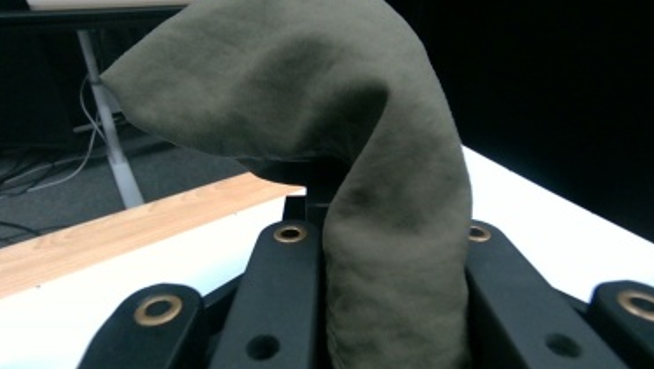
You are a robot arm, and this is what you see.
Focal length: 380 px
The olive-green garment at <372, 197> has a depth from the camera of 7.0 cm.
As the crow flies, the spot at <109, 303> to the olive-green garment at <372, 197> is 36.3 cm.
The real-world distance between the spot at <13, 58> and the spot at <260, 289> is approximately 184.7 cm.
